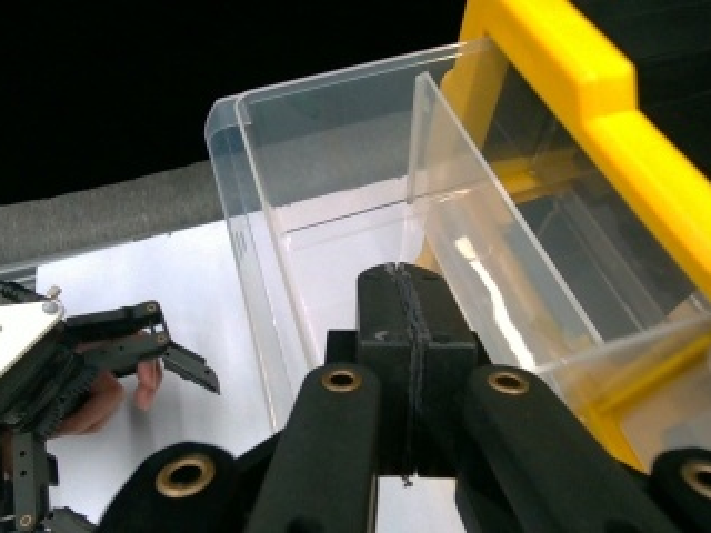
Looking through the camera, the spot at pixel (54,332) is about 267 mm away.
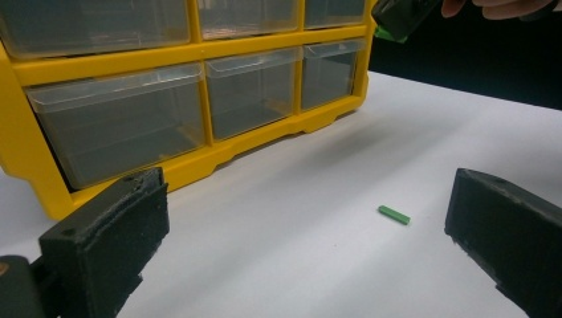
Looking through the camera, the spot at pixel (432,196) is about 265 mm away.
